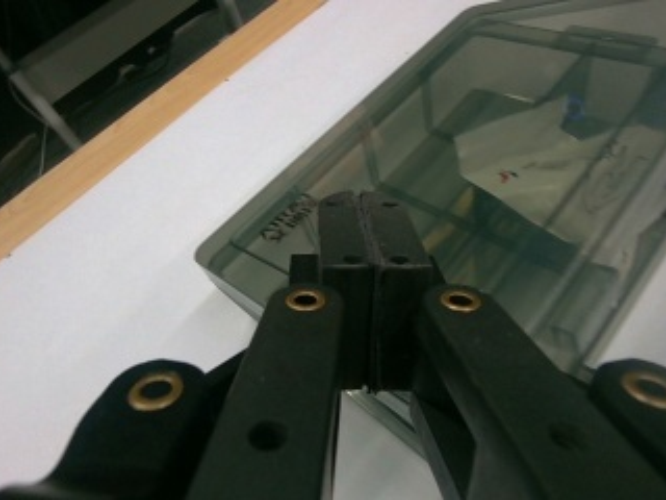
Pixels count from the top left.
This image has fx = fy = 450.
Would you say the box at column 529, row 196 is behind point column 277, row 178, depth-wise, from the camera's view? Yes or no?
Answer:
No
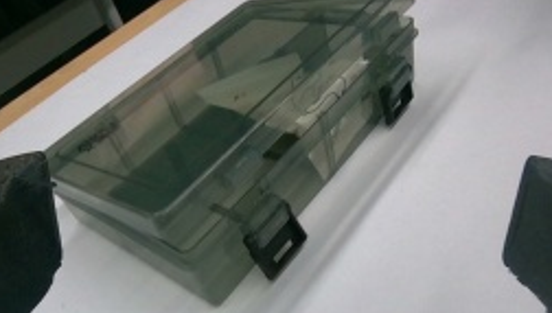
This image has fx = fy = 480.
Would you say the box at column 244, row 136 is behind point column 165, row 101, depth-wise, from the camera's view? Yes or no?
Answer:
No
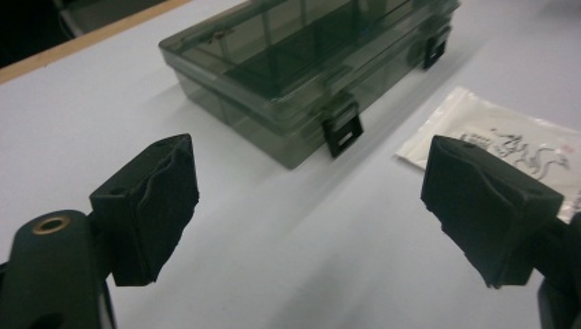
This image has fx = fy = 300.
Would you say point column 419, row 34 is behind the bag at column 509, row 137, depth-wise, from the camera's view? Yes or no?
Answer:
Yes
